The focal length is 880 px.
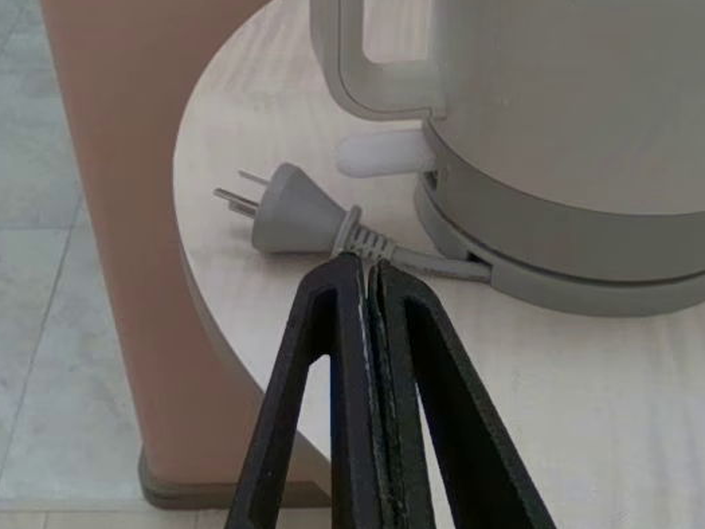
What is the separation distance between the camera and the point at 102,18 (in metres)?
0.711

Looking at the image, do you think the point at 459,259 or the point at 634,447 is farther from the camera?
the point at 459,259

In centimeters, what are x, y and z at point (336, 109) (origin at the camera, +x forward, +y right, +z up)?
(44.5, -1.0, 7.7)

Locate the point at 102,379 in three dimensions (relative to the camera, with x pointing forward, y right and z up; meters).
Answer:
(1.287, -0.380, -0.173)

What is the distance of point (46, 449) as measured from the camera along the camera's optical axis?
118.4 centimetres

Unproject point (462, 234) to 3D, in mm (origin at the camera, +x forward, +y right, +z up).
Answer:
(344, 41, 11)

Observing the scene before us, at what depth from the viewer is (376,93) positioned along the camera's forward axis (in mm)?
320

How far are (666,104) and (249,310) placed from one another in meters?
0.160

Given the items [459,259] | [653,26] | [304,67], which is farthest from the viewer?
[304,67]

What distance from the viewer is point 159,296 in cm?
91.8

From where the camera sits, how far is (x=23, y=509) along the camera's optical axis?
1.112m

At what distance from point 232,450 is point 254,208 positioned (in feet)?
2.642

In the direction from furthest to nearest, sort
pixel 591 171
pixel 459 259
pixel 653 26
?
pixel 459 259 > pixel 591 171 > pixel 653 26

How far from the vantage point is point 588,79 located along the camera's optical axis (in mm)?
286

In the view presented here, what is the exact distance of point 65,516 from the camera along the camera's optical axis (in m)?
1.109

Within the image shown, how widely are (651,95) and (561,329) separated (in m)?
0.092

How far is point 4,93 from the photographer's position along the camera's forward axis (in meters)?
1.886

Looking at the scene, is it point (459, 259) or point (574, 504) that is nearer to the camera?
point (574, 504)

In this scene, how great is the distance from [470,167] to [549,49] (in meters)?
0.054

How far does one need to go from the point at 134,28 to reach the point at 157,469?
61.1cm

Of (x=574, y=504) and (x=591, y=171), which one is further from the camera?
(x=591, y=171)

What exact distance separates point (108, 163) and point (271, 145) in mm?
427

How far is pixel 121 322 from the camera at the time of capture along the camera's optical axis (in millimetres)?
936
